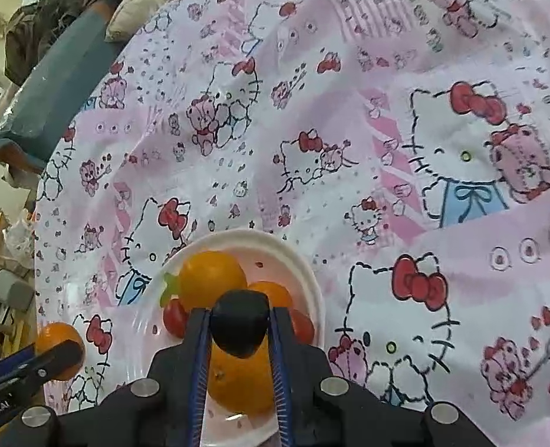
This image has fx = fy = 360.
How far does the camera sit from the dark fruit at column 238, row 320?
11.3 cm
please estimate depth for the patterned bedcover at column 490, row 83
25.2 cm
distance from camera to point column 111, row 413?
6.3 cm
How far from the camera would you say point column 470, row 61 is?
27.1 cm
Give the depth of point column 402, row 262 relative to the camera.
24.4 cm
